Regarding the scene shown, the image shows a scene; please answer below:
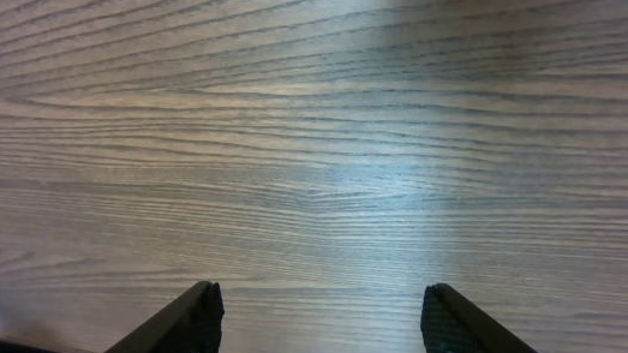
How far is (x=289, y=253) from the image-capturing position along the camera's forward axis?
292 mm

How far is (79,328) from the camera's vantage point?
0.479 m

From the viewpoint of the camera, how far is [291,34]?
0.193 m

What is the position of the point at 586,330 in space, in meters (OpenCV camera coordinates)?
(0.181, 0.102, 0.257)

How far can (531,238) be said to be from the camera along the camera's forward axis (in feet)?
0.742

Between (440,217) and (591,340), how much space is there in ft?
0.466

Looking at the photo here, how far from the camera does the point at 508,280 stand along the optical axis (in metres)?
0.250

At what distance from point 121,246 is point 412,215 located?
10.14 inches

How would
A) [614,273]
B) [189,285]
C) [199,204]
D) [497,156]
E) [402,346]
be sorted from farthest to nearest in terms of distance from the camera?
[189,285]
[402,346]
[199,204]
[614,273]
[497,156]

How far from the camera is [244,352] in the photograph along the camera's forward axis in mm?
401

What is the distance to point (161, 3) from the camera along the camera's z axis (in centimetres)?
20.2

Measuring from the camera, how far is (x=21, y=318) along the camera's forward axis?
515 mm

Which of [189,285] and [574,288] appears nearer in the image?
[574,288]

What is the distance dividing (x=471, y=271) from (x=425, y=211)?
0.057 m

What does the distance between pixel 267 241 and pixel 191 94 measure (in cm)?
12.0

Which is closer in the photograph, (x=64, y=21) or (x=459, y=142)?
(x=459, y=142)

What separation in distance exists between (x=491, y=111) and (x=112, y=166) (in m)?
0.258

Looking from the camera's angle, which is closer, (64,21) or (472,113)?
(472,113)

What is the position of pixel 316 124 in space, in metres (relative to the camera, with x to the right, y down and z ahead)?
(0.001, -0.030, 0.220)

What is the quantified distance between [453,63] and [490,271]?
142 mm

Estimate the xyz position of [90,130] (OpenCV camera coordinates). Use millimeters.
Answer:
(-156, -33, 273)

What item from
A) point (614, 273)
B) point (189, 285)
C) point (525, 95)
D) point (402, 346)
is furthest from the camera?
point (189, 285)

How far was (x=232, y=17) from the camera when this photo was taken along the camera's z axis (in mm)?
196
